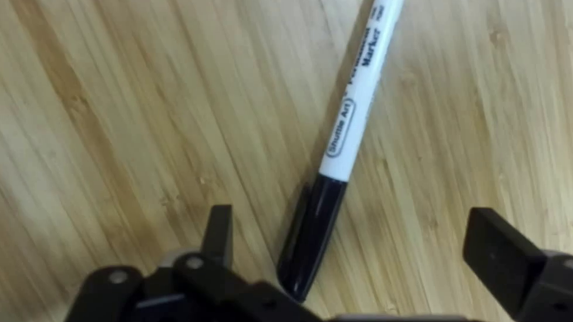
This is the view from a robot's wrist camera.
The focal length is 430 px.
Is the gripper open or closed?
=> The gripper is open.
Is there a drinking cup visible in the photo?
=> No, there is no drinking cup visible in the photo.
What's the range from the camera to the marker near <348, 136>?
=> 16.8 cm
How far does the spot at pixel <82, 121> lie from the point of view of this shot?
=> 14.5 cm
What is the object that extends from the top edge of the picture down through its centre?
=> The object is a marker with a white barrel and a black cap.
